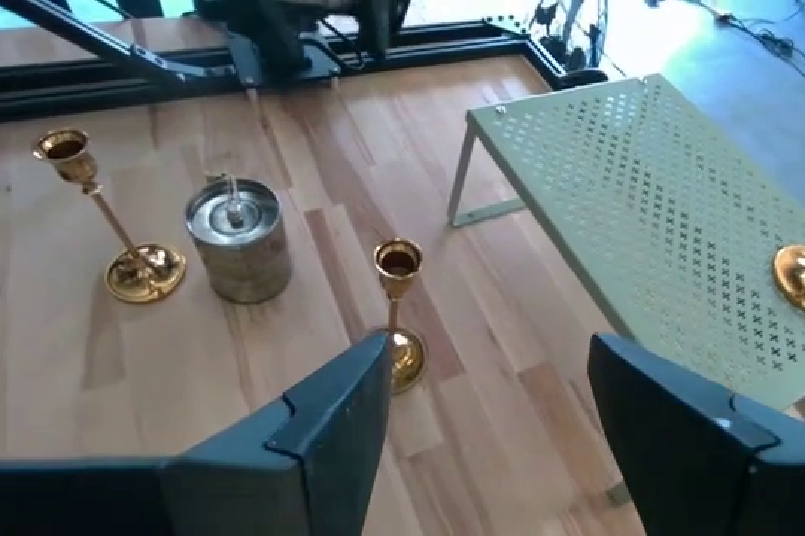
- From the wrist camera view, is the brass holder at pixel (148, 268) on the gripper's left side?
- yes
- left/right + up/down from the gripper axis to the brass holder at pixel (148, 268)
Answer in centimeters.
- Go 28.9 cm left and 9.8 cm down.
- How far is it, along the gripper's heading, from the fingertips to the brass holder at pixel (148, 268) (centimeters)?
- Around 31.0 cm forward.
